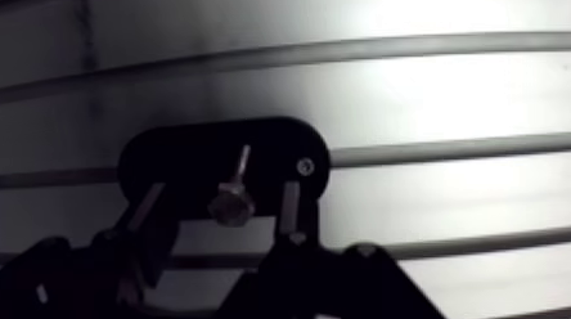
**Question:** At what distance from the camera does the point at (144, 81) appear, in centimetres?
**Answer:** 23.4 centimeters

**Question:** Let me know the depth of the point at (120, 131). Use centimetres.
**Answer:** 24.1 centimeters

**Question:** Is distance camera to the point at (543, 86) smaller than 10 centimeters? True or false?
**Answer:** false

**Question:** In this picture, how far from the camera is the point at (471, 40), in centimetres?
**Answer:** 21.4 centimeters

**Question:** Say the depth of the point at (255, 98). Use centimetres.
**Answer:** 22.8 centimeters

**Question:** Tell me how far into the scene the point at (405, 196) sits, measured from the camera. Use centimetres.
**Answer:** 23.0 centimeters

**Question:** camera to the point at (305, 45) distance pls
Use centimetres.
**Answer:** 22.2 centimeters

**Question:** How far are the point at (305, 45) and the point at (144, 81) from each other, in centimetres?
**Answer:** 8.1 centimeters

